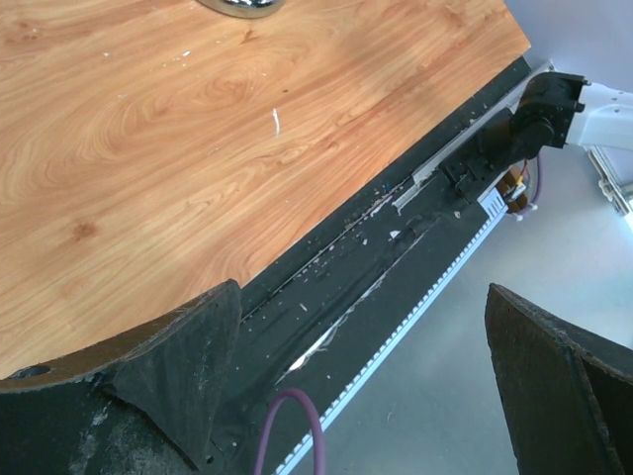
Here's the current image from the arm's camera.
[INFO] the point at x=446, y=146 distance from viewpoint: 57.6 centimetres
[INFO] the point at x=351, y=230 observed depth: 47.4 centimetres
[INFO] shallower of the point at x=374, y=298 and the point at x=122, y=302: the point at x=122, y=302
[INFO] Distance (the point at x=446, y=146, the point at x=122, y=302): 43.6 centimetres
